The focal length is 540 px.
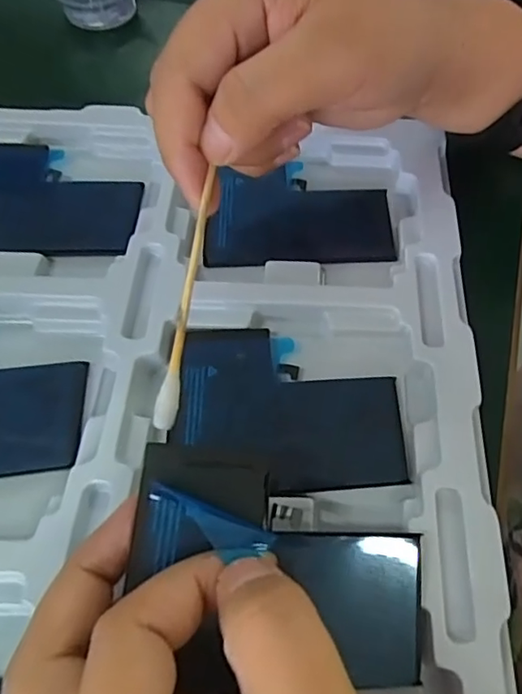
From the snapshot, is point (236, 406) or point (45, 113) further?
point (45, 113)

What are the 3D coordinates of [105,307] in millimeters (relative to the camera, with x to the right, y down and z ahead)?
(-63, -19, 236)

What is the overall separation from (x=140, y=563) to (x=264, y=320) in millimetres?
102

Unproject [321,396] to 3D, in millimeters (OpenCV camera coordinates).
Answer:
(26, 18, 221)

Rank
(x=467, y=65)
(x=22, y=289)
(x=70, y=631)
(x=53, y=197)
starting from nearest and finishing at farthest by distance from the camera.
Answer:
1. (x=70, y=631)
2. (x=467, y=65)
3. (x=22, y=289)
4. (x=53, y=197)

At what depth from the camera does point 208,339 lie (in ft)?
0.769

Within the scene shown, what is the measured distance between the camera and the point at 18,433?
22.6cm

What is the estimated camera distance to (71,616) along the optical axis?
17.0 centimetres

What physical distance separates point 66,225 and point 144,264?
0.142 feet

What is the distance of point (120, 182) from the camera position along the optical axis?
27.0cm

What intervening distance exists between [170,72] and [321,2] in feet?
0.172

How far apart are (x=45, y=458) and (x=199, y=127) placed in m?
0.134

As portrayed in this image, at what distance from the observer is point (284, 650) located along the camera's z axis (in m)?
0.131

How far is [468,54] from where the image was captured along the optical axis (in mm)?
186

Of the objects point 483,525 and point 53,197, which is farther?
point 53,197

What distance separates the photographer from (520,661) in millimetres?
232

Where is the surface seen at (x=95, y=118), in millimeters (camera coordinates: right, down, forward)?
(-86, -122, 282)

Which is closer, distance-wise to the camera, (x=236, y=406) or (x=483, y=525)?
(x=483, y=525)

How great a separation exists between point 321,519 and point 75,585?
81 mm

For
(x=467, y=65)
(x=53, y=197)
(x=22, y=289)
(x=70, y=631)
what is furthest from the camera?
(x=53, y=197)

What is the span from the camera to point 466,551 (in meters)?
0.189

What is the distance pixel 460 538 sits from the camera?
190 mm

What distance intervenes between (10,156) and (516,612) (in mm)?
319
